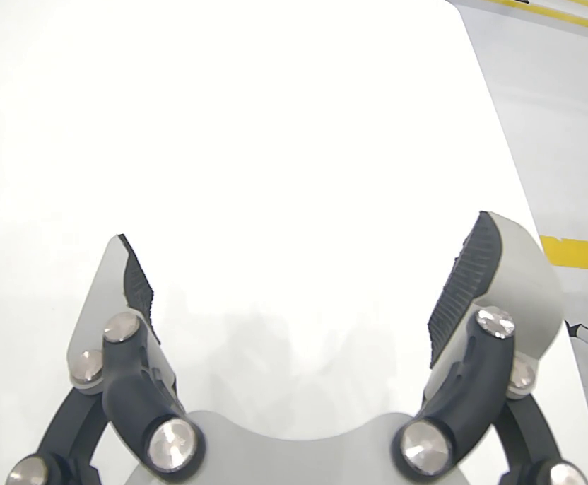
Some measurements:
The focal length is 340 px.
Input: Compare the point at (507,76) with the point at (211,371): which one is closer to the camera?
Output: the point at (211,371)
Input: What's the range from the camera to the point at (247,332)?
Output: 0.188 meters
Input: So how far away from us is the point at (336,340) in this picture?
Output: 0.190 meters
Input: Nearer to camera: the point at (40,314), or the point at (63,72)?
Output: the point at (40,314)
Input: Estimate the camera's range to the point at (586,288).
Output: 1.095 meters
Input: Distance, the point at (507,76) to the point at (336,340)?
Output: 1.742 meters
Input: What's the straight distance from the point at (63,72) over to the point at (247,332)?
Output: 0.253 meters
